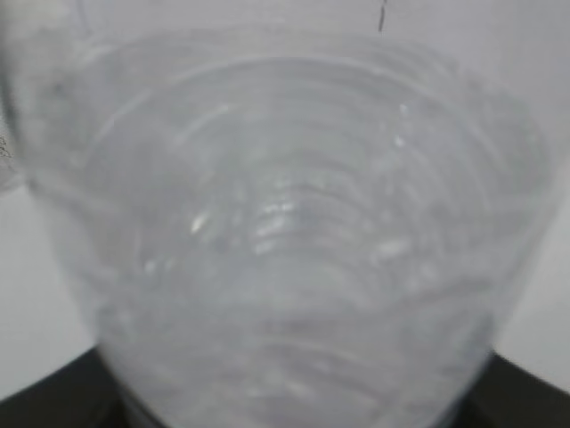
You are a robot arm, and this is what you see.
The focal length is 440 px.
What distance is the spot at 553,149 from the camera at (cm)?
39.0cm.
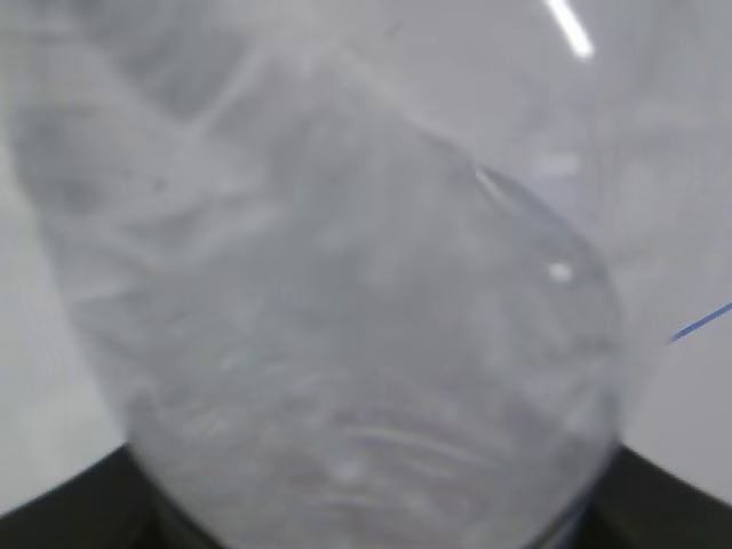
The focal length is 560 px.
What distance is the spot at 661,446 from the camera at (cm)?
38.9cm.
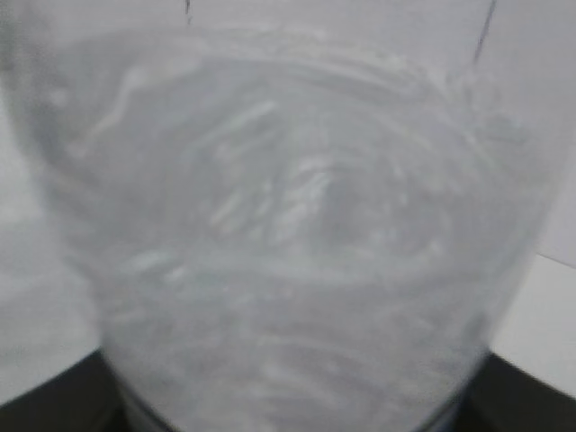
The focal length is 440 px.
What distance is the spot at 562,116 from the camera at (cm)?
41.9cm.
